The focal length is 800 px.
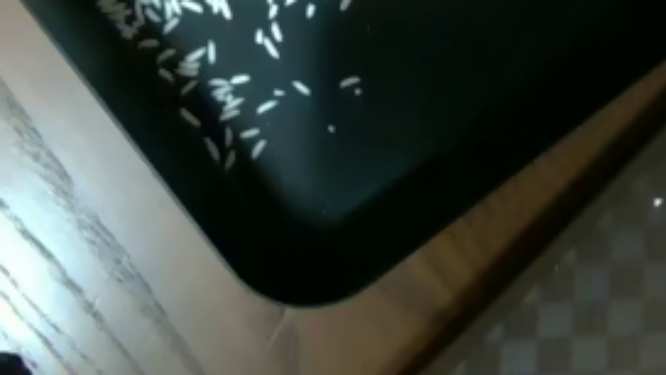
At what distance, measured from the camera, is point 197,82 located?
24.0 centimetres

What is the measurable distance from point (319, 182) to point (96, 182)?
6.7cm

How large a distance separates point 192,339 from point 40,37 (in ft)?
0.334

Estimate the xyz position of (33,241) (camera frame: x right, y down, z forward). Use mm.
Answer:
(-89, 15, 248)

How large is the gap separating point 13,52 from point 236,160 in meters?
0.071

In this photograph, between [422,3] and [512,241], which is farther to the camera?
[512,241]

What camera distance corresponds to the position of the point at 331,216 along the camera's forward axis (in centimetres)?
25.1

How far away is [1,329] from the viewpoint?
0.252 metres

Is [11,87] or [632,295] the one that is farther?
[632,295]

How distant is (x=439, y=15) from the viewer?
0.242 meters

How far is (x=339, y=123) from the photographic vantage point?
24.6 cm

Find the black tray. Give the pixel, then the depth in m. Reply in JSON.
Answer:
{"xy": [422, 160], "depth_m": 0.250}

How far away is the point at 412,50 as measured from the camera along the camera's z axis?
24.4cm

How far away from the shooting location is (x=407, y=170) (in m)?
0.251

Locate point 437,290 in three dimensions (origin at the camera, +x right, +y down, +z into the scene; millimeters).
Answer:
(34, 33, 262)

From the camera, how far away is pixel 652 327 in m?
0.268

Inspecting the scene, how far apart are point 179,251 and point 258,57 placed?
6.4 cm
